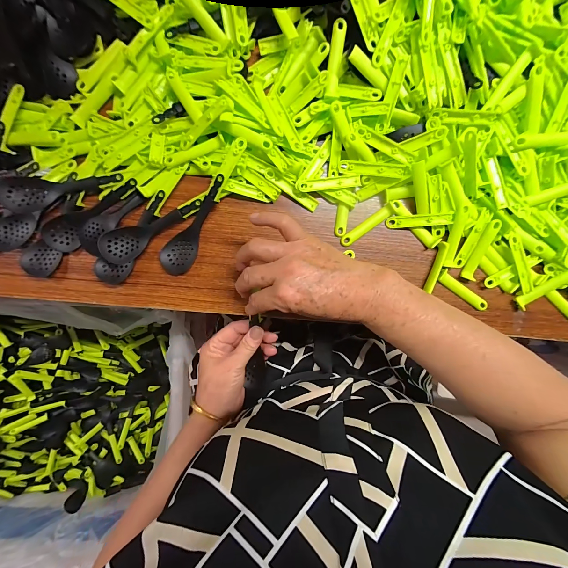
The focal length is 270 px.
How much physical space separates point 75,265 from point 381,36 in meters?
0.445

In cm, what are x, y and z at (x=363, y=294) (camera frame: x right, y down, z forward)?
(7.6, 1.0, 26.2)

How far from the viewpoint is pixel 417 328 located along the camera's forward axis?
0.256 metres

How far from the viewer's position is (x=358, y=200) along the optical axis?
1.136ft

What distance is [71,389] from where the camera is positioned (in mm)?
721

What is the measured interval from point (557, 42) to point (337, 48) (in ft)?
0.758

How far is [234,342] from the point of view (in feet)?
1.198

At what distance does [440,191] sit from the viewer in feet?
1.056

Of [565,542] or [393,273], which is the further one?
[393,273]

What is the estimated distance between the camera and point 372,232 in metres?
0.349

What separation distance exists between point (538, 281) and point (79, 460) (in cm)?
106.8

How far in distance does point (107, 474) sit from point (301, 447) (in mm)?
819

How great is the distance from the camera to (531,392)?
236 mm

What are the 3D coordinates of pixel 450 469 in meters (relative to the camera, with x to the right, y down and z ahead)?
(0.109, 0.122, 0.178)

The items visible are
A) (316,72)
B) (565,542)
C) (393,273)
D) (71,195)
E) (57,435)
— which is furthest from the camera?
(57,435)

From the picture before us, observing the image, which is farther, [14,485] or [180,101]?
[14,485]

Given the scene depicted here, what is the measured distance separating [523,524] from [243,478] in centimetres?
16.7

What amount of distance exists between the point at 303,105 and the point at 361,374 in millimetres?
339

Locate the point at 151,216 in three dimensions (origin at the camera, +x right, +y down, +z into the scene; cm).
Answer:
(-16.3, -8.3, 33.6)

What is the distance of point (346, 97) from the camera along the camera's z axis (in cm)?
32.0

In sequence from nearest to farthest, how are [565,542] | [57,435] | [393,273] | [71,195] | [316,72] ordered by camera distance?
[565,542]
[393,273]
[316,72]
[71,195]
[57,435]

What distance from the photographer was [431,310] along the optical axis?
258mm

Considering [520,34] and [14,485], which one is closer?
[520,34]
